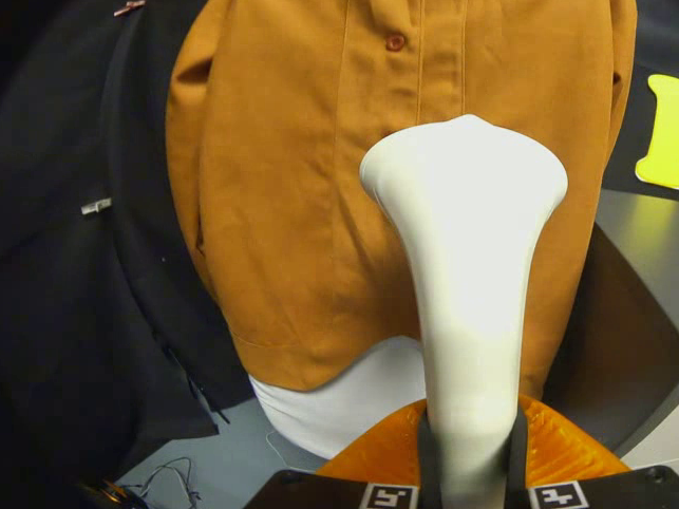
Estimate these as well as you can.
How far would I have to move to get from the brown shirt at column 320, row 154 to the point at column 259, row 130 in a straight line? 0.063 metres
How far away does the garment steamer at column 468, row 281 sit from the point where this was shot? 0.104 metres
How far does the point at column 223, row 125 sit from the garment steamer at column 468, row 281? 0.272 metres
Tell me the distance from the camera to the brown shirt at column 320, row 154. 0.275 metres
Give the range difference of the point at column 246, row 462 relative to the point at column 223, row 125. 0.976 metres
